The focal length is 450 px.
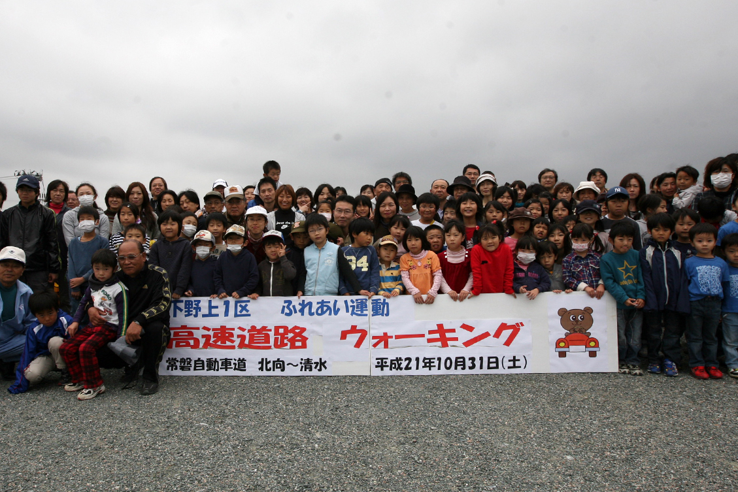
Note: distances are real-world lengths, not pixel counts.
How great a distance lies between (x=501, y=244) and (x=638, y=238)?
165cm

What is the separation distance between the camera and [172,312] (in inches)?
218

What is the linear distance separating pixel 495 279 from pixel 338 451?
323 centimetres

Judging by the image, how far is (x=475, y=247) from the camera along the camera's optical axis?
5925mm

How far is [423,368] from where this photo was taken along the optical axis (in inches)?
217

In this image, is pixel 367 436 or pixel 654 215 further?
pixel 654 215

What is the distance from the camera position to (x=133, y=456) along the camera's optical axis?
3.32m

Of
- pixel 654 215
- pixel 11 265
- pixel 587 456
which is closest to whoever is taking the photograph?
pixel 587 456

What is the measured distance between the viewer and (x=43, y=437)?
3.59 m

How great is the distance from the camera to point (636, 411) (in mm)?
4450

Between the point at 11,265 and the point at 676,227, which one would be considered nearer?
the point at 11,265

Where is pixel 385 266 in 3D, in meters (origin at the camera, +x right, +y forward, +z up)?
(0.19, 6.05, -0.27)

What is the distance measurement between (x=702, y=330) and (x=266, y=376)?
516 cm

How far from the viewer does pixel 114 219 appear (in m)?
6.71

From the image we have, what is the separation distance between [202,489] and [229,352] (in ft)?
8.63

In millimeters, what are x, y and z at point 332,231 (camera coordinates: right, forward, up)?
(-533, 6266, 196)

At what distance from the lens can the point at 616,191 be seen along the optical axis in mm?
6561

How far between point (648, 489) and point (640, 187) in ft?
17.9

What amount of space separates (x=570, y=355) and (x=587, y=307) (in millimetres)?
619

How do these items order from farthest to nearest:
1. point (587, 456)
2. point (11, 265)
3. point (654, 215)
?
1. point (654, 215)
2. point (11, 265)
3. point (587, 456)

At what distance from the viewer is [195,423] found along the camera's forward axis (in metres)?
3.94

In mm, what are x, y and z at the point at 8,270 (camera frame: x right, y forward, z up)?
(-4274, 4969, -291)

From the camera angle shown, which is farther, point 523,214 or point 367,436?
point 523,214
